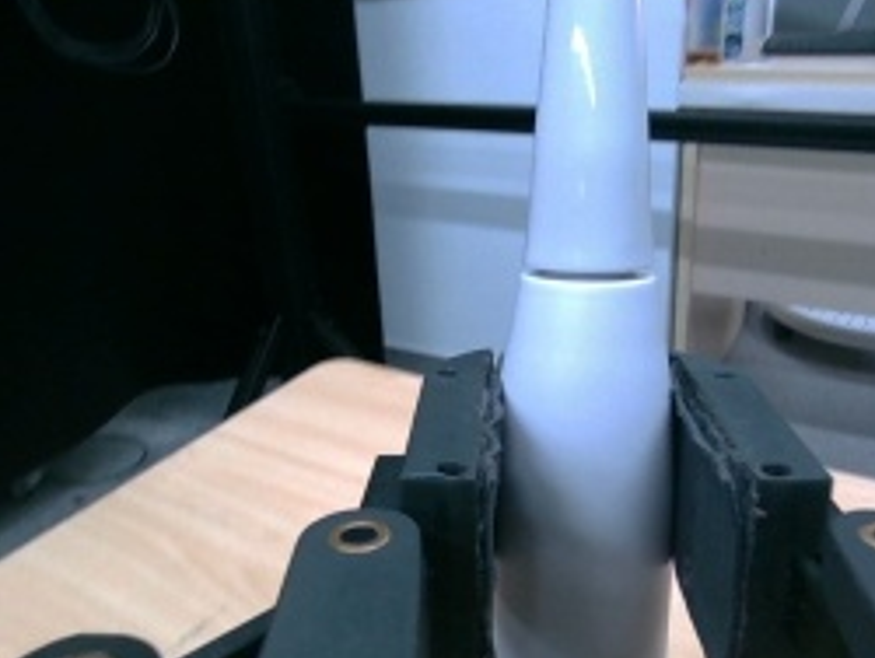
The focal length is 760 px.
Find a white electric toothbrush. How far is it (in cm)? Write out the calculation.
Pixel: (582, 505)
Opposite edges: (502, 365), (666, 370)
Span in the image = sqrt((666 - 502)**2 + (370 - 365)**2) = 164 px
Physical span ~ 2.1 cm
Distance from the camera = focal length * physical span / span in the image = 760 * 2.1 / 164 = 9.7 cm
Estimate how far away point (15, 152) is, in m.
1.137
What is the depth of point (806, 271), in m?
1.383
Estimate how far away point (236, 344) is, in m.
1.603
